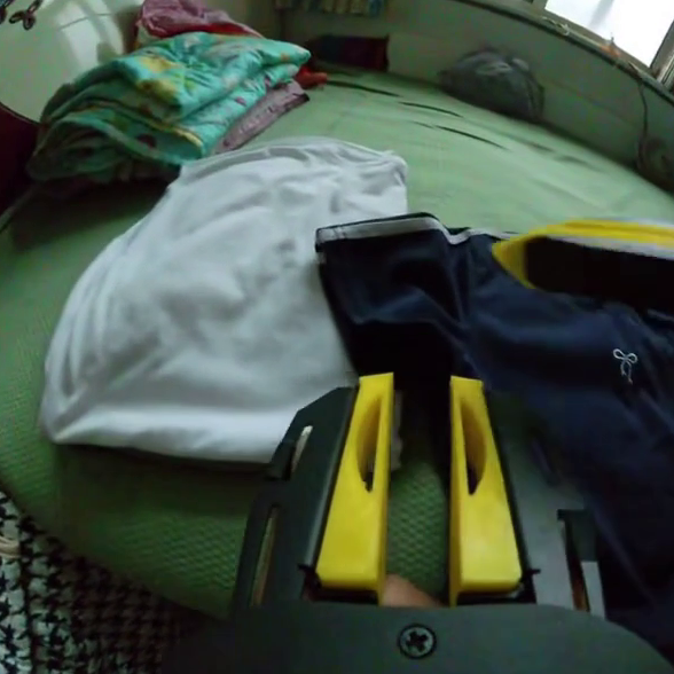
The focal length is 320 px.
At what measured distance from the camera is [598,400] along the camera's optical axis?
0.212 meters

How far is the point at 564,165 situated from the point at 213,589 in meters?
0.991

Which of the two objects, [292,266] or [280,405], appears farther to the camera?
[292,266]

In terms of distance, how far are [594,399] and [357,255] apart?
23.3 cm

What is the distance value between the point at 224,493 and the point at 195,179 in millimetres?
291

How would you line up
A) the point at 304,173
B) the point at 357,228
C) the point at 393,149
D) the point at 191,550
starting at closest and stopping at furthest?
the point at 191,550, the point at 357,228, the point at 304,173, the point at 393,149

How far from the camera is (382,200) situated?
0.921ft

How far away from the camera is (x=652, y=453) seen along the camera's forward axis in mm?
176

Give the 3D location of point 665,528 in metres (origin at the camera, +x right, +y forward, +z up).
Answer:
(0.265, 0.134, -0.151)

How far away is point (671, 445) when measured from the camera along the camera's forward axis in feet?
0.578

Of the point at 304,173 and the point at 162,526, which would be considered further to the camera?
the point at 304,173

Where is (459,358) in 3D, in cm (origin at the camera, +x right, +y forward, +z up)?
(8.3, 20.9, -1.3)

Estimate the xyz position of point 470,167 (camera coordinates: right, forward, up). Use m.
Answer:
(0.199, 0.468, 0.288)

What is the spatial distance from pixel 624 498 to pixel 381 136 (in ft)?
2.075

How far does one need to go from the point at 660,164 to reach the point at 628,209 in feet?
2.263

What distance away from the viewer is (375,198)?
0.921 ft

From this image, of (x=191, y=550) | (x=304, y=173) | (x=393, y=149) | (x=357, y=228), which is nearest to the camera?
(x=191, y=550)

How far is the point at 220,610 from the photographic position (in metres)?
0.163

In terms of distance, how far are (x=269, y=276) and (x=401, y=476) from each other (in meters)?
0.160

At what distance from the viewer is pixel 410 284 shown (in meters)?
0.231

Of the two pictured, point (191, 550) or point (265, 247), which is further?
point (265, 247)

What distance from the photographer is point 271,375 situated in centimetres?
19.9

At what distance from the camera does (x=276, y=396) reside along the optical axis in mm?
194
